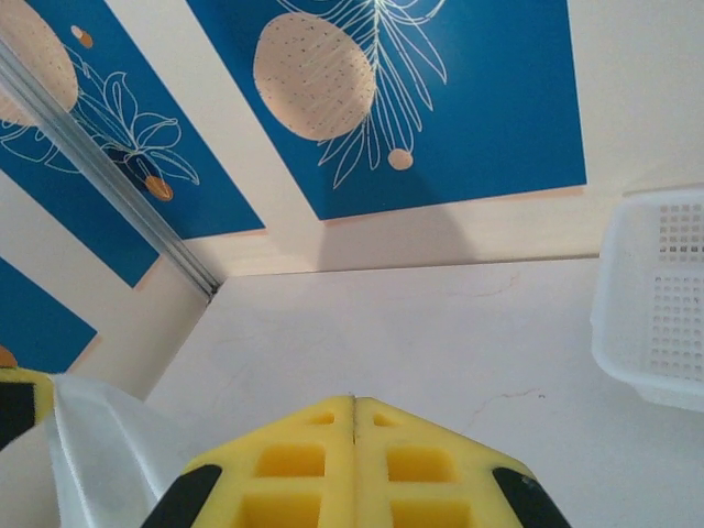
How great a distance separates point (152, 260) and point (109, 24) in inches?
18.47

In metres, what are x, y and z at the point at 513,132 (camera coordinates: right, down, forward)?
(0.199, -0.161, 0.525)

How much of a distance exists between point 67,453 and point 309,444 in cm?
35.7

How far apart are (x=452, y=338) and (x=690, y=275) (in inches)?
11.87

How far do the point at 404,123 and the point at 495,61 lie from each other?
0.14 metres

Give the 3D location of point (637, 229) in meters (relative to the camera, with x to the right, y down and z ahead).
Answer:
(0.349, -0.042, 0.520)

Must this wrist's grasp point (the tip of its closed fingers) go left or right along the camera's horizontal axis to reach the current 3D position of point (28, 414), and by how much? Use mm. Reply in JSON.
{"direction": "left", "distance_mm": 255}

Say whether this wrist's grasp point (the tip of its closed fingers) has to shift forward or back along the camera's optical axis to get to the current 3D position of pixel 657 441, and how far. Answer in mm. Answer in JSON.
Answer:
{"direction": "forward", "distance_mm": 334}

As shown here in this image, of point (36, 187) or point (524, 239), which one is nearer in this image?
point (524, 239)

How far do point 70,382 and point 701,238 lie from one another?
0.69m

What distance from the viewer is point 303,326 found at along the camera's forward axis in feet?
2.54

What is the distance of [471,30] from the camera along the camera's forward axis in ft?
1.50

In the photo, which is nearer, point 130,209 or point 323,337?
point 323,337

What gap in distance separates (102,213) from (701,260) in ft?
3.18

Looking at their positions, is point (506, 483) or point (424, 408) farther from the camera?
point (424, 408)

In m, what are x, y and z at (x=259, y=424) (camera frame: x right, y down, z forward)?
(-0.139, 0.245, 0.661)

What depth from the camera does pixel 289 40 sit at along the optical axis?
53.1 cm

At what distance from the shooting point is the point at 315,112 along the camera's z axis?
0.60m

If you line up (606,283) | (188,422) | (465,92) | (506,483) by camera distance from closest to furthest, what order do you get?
(506,483) < (606,283) < (465,92) < (188,422)

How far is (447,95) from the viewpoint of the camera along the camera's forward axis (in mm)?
519

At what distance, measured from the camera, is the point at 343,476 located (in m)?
0.06

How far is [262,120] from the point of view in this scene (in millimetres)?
637

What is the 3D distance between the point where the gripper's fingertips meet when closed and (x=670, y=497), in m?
0.46

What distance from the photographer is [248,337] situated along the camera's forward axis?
819 millimetres

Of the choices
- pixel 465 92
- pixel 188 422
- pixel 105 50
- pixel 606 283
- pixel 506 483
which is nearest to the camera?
pixel 506 483

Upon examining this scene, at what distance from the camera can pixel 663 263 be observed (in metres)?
0.54

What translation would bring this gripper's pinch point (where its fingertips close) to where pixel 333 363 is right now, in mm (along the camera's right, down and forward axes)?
(-27, 123, 589)
